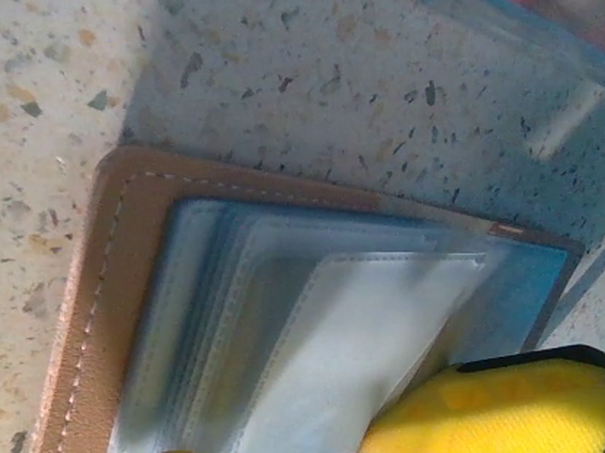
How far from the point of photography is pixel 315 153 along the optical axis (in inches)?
4.00

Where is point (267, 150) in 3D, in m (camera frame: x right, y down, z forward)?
(-0.006, -0.012, 0.094)

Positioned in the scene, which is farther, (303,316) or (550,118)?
(550,118)

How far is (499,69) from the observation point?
0.13 metres

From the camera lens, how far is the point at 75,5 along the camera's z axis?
0.219ft

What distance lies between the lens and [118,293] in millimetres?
82

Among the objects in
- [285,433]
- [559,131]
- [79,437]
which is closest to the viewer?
[79,437]

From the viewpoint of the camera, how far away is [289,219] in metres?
0.10

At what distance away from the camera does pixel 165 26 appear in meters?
0.07

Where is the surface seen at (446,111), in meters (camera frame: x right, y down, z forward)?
(0.029, -0.023, 0.122)

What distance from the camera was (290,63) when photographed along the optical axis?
0.09 meters

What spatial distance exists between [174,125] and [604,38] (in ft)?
0.38

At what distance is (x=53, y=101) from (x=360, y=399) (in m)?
0.09

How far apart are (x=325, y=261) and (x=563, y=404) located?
0.07 metres

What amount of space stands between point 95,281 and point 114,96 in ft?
0.09

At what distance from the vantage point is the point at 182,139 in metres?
0.08

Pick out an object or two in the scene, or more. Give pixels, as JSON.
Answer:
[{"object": "clear pockets", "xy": [301, 364]}]

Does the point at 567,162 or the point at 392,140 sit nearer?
the point at 392,140
